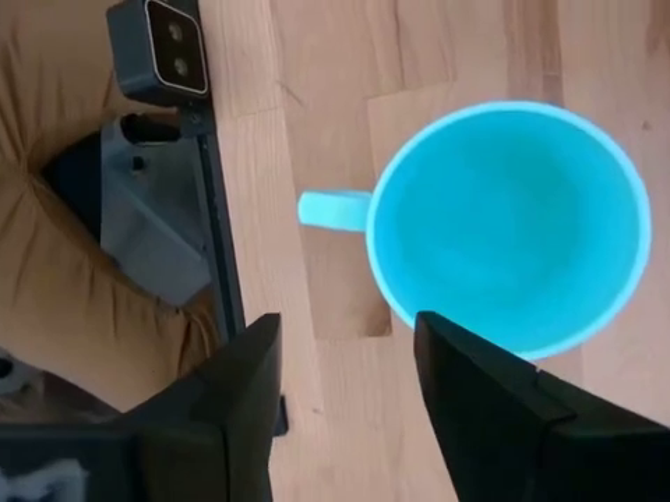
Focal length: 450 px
Operator: which one is more distant pixel x=321, y=128 or the cyan mug at x=511, y=229
Robot: pixel x=321, y=128
Operator: distance from camera to pixel x=291, y=261? (in mm)
Robot: 271
Operator: Is pixel x=351, y=460 further back in the scene than pixel x=598, y=368? Reply YES or NO.
Robot: YES
Operator: At what distance from the camera does pixel x=338, y=424 appear? (in mm)
Robot: 277
Operator: Pixel x=212, y=31 — depth? (in mm)
Robot: 262
Operator: What's the camera's distance to pixel x=109, y=158? (in mm)
Robot: 1115
